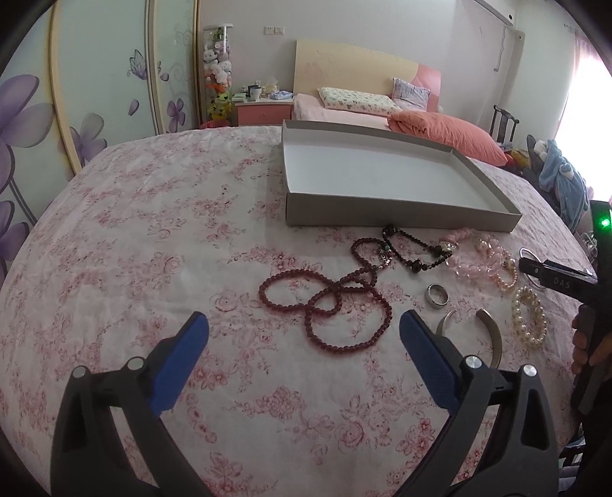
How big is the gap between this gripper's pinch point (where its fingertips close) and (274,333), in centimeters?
2.9

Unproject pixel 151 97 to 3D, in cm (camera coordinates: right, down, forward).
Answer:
(-91.6, -90.6, 95.4)

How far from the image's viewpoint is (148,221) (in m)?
0.198

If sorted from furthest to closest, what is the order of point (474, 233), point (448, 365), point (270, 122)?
point (270, 122) → point (474, 233) → point (448, 365)

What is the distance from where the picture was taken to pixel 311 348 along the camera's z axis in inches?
5.37

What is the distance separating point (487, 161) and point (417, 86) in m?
1.259

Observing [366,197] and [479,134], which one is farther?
[479,134]

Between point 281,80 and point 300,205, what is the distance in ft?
7.031

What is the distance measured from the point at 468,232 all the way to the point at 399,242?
0.321 ft

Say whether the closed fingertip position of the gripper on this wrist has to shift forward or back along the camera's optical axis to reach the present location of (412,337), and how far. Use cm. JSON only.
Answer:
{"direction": "back", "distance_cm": 3.7}

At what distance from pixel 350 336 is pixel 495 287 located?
0.169 meters

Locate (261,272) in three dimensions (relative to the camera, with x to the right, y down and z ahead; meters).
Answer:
(-0.032, 0.017, 0.172)

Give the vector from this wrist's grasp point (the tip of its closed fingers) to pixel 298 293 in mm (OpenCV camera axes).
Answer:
(-4, -4, 33)

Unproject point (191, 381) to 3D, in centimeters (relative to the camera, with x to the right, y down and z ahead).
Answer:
(-6.8, 7.9, 11.2)

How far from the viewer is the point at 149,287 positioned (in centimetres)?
15.0

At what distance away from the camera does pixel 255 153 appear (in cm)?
30.3

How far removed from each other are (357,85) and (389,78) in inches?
13.34

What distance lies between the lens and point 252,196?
0.768 feet

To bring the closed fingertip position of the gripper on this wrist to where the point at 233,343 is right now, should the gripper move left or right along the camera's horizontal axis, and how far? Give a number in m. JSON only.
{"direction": "left", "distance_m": 0.045}

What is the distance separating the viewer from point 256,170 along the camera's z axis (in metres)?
0.270

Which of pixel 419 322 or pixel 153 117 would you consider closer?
pixel 419 322

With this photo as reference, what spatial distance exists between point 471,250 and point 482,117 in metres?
3.175

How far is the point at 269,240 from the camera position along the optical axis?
0.195m

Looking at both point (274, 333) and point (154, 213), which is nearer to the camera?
point (274, 333)

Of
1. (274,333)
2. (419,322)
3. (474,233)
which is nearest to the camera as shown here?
(419,322)

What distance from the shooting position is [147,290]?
0.486ft

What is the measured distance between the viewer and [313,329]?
0.479 feet
